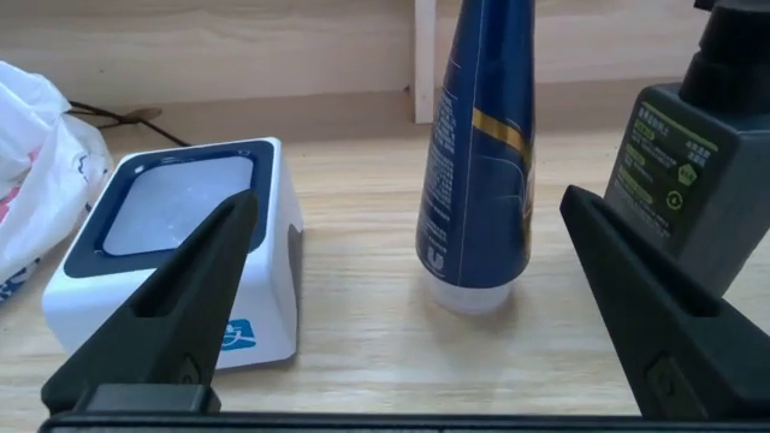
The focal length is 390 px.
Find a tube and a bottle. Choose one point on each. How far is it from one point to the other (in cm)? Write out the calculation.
Tube: pixel (483, 156), depth ≈ 13.8 cm
Bottle: pixel (674, 168), depth ≈ 16.5 cm
Difference across the image ≈ 8.8 cm
Depth difference = 16.5 - 13.8 = 2.7 cm
Total distance = √(difference across the image² + depth difference²) = √(8.8² + 2.7²) = 9.2 cm
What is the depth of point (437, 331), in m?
0.20
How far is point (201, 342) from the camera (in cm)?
8.2
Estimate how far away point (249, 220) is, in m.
0.11
